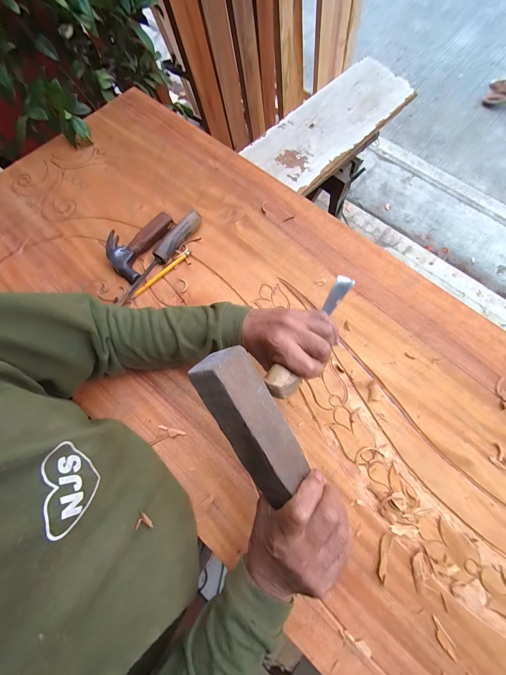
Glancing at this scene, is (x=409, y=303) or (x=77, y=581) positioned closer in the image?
(x=77, y=581)

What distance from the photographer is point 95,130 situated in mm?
607

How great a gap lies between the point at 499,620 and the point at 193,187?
867 millimetres

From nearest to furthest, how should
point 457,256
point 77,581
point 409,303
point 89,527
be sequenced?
point 77,581, point 89,527, point 409,303, point 457,256

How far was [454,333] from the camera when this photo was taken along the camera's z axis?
0.45 meters

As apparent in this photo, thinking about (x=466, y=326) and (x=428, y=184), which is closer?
(x=466, y=326)

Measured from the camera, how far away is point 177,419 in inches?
16.14

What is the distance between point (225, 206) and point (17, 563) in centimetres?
57.5

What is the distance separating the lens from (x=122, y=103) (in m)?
0.63

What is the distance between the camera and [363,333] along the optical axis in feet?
1.49

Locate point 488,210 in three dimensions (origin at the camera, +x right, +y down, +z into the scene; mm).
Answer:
(1604, -861, 1716)

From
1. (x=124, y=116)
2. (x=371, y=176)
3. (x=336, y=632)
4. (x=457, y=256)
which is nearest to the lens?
(x=336, y=632)

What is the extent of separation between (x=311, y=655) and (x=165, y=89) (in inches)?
54.09

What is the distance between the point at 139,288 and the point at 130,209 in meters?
0.19

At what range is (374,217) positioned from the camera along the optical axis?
1764mm

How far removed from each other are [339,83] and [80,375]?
0.94m

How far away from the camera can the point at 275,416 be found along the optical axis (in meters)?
0.25

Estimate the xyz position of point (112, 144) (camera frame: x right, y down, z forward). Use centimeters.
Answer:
(-33.1, -45.6, 59.5)

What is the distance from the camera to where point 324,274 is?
49.1 centimetres

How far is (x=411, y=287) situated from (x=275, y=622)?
21.01 inches

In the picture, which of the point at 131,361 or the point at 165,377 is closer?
the point at 131,361

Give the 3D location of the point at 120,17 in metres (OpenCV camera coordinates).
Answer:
(-0.345, -0.834, 0.657)

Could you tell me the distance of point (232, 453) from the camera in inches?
15.56
